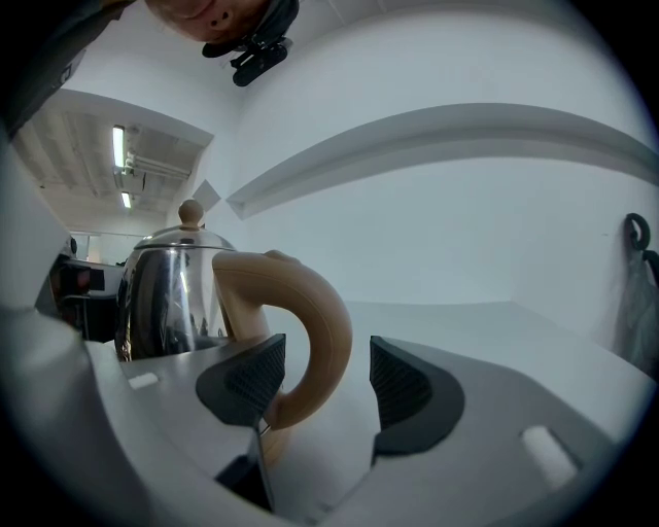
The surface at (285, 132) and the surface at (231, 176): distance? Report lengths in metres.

0.600 metres

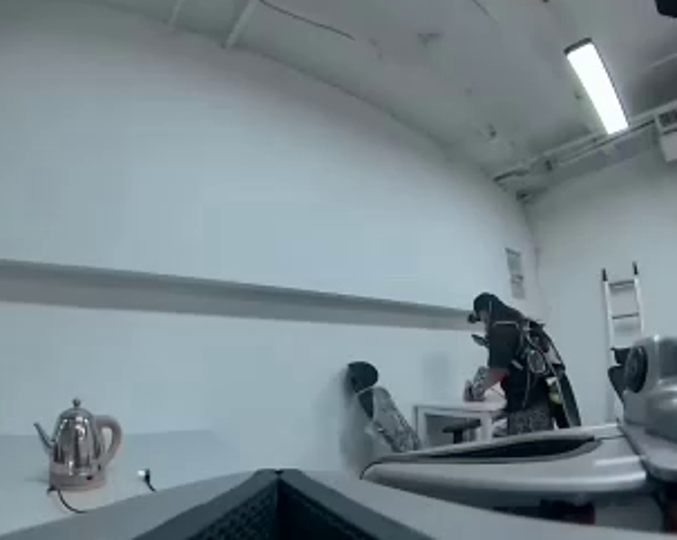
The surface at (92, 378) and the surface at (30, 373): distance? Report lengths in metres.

0.273 metres

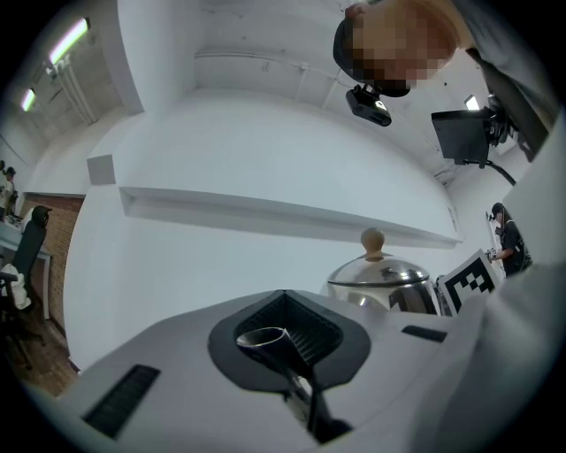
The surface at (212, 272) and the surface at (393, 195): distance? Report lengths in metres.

1.616 metres

